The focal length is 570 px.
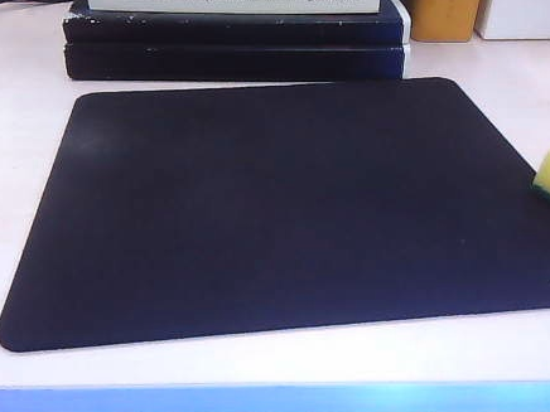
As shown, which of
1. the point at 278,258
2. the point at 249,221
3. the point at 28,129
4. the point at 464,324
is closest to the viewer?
the point at 464,324

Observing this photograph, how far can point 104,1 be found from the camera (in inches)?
19.43

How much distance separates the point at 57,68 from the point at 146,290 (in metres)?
0.31

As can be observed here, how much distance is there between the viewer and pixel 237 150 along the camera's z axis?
0.40 metres

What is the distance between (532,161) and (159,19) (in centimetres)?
31.6

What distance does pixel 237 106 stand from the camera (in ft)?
1.49

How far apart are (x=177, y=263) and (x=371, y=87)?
0.26 m

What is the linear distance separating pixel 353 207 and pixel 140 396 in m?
0.17

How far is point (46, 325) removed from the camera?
0.27 metres

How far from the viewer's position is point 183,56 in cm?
49.1

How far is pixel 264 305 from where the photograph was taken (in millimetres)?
283

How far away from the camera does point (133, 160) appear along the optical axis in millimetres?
389

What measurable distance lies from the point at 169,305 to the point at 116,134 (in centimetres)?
18.1

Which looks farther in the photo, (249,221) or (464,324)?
(249,221)

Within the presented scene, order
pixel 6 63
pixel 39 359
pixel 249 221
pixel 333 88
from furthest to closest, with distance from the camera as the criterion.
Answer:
pixel 6 63 > pixel 333 88 > pixel 249 221 > pixel 39 359

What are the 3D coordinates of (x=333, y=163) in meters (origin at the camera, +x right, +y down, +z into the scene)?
(0.040, -0.029, 0.390)

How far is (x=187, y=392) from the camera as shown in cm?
24.8

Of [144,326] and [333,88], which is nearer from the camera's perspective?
[144,326]

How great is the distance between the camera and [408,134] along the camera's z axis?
0.42 m

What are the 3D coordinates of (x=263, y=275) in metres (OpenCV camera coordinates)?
(-0.006, 0.037, 0.300)

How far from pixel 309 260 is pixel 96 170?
0.16m

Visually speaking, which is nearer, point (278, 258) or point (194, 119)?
point (278, 258)

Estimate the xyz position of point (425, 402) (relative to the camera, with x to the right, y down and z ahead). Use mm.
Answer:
(67, 88, 256)
